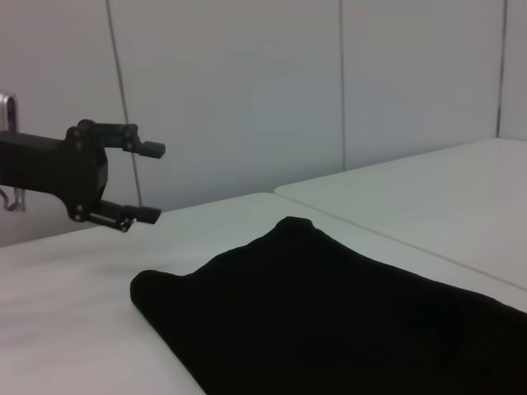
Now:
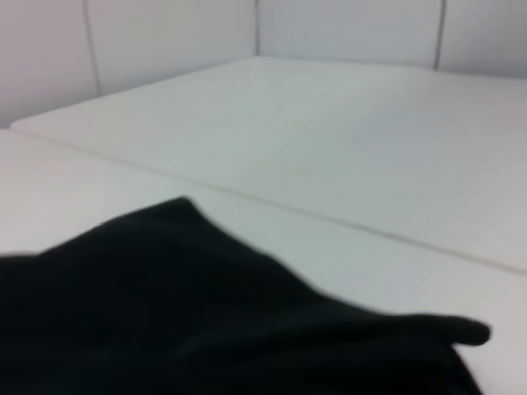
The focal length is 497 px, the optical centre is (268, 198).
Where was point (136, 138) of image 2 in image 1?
[384, 211]
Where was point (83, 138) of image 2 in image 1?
[337, 207]
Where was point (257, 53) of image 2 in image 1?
[496, 136]
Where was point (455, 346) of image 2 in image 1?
out of view
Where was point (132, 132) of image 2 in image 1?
[379, 205]
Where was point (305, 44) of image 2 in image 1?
out of view
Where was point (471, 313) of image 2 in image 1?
out of view
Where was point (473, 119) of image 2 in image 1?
out of view
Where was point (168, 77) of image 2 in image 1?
[406, 154]
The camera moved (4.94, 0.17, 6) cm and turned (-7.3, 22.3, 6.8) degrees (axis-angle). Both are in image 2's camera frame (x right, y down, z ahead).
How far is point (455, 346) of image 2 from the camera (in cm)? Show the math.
In image 1: out of view, so can't triangulate
Depth by eye ≈ 26.9 cm
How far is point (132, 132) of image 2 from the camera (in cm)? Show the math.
In image 1: (379, 205)
Lens distortion: small
Without the rotation = (379, 205) rotated by (7.3, -22.3, -6.8) degrees = (179, 139)
Shift in x = 179 − 132 = 47 px
Pixels from centre = 179 − 268 = -89 px
Depth = (focal length × move right − pixels from centre × move ahead) ÷ shift = (497 × 4.94 − (-89) × 6) ÷ 47 = (2455.18 − (-534)) ÷ 47 = 2989.18 ÷ 47 = 63.6 cm
